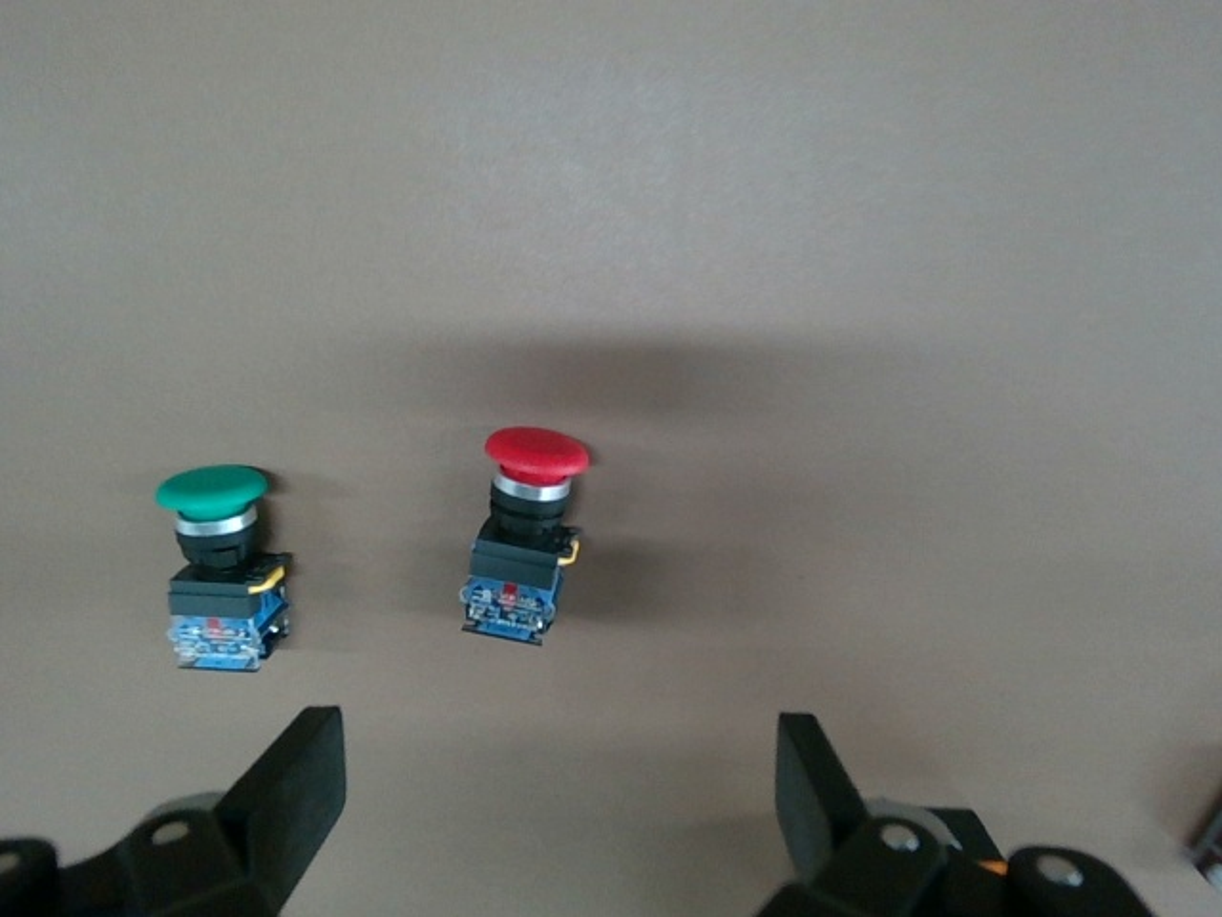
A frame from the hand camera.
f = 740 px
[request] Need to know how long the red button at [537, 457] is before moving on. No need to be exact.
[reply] ~4 cm
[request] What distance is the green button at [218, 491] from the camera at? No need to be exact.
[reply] ~28 cm
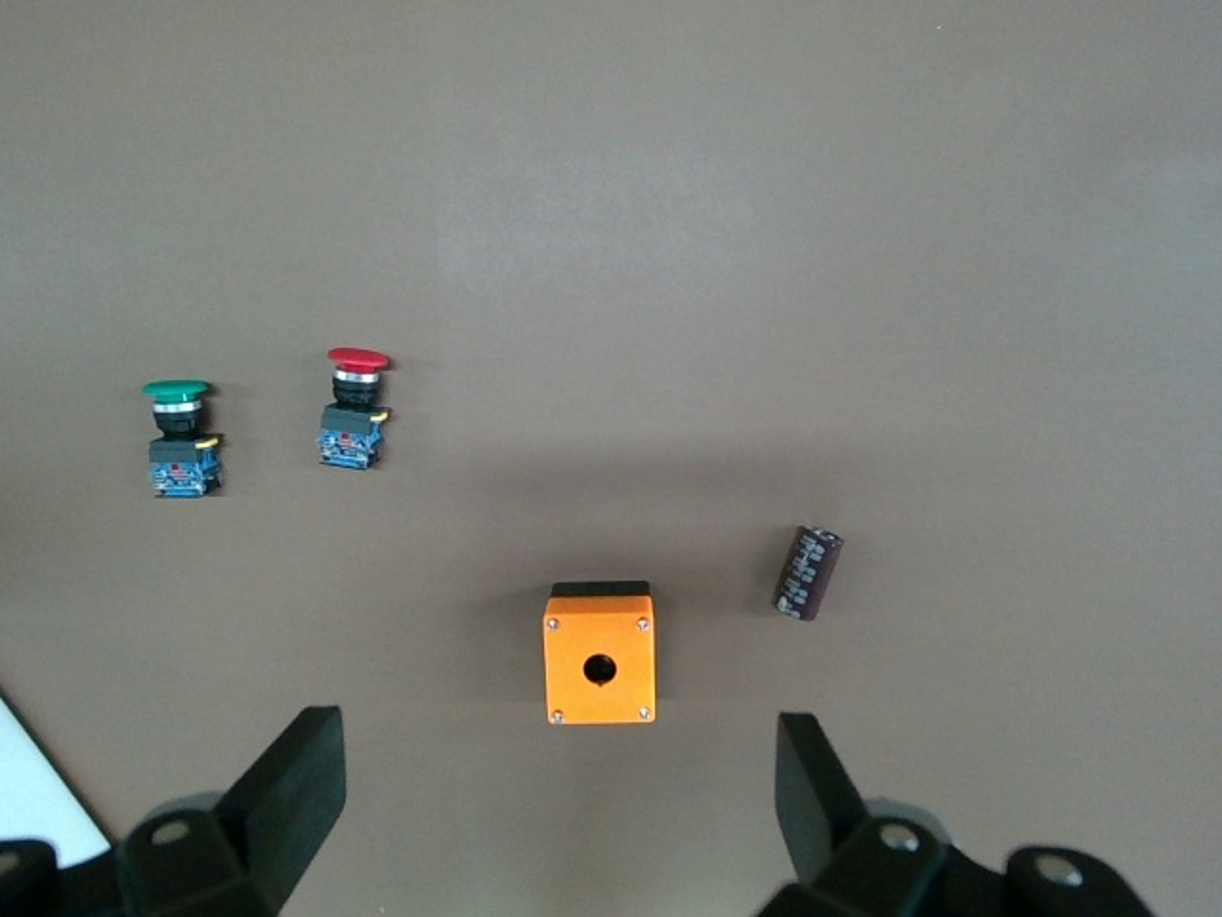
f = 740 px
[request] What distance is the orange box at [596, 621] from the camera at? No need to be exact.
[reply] ~48 cm
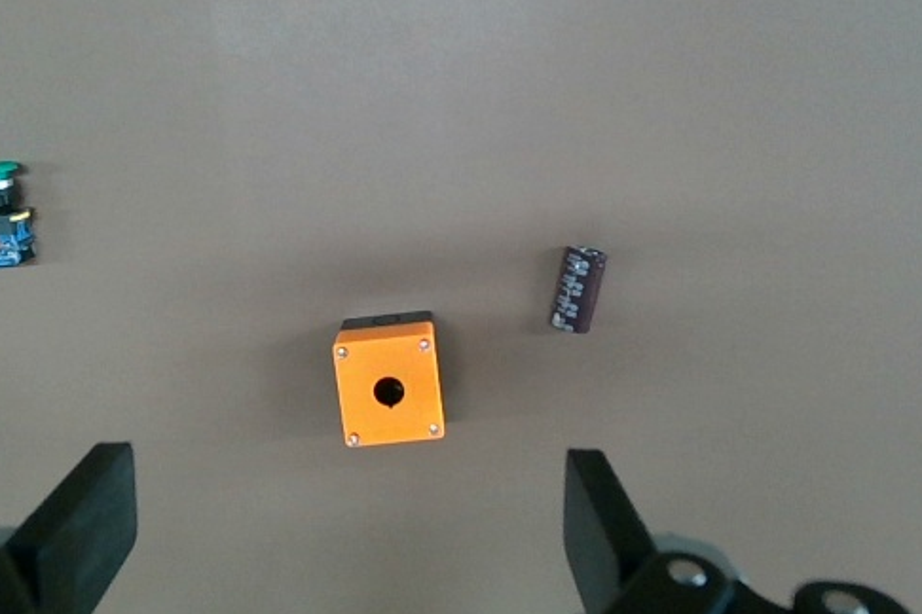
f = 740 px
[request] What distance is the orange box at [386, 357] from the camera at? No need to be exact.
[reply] ~52 cm
